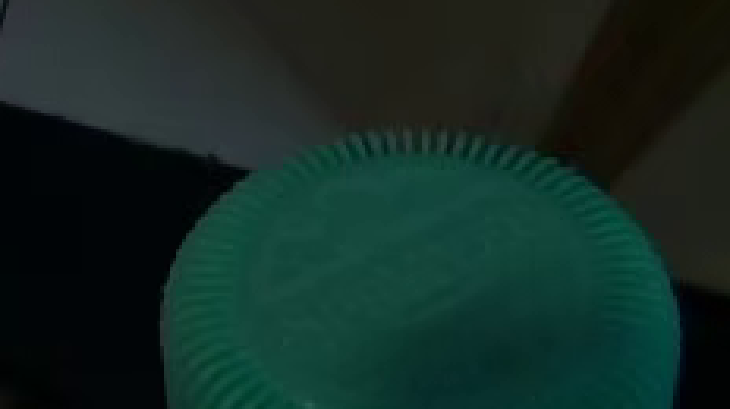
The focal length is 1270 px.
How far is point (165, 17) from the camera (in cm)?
64.0
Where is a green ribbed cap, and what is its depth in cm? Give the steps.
Pixel: (426, 335)
Opposite edges: (168, 388), (671, 388)
Span in the image = 671 − 168 = 503 px
True span ≈ 2.8 cm
Depth = focal length × true span ÷ span in the image = 1270 × 2.8 ÷ 503 = 7.1 cm
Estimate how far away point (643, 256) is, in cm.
7.4
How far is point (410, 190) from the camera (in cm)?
7.5
